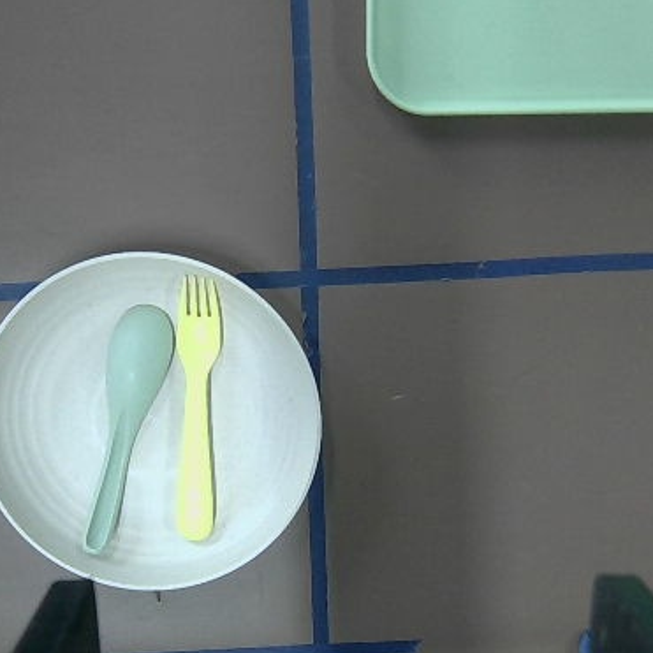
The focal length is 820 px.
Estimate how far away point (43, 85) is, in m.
0.455
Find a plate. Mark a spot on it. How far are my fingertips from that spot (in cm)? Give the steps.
Where the fingertips would meet: pixel (343, 598), depth ≈ 15.9 cm
Plate: pixel (32, 435), depth ≈ 49.1 cm
Ahead = object depth - fingertip depth = 49.1 - 15.9 = 33.2 cm
Right of the fingertips ≈ -16.1 cm
Down from the fingertips ≈ -1.6 cm
Straight-line distance = √(ahead² + right² + down²) = √(33.2² + (-16.1)² + (-1.6)²) = 36.9 cm
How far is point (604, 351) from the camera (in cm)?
49.1
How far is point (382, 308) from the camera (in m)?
0.485
